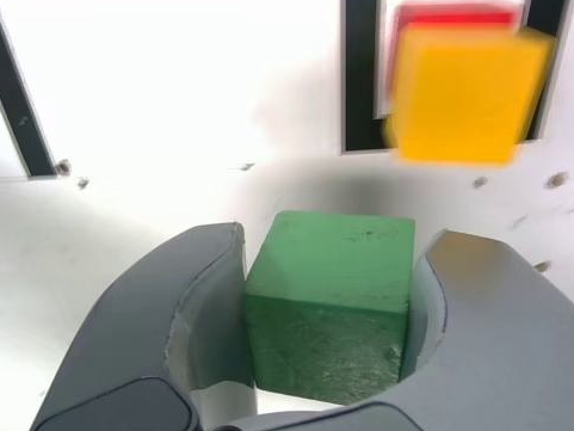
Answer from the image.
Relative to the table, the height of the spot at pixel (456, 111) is 3.0 in.
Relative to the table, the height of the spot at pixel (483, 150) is 3.0 in.
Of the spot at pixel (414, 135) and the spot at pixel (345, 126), the spot at pixel (345, 126) is lower.
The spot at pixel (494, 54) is 3.1 in above the table.
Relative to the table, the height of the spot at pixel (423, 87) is 3.0 in.
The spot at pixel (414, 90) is 3.0 in above the table.
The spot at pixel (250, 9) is 0.0 in above the table.
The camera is 9.8 in above the table.
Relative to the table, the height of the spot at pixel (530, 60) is 3.1 in.
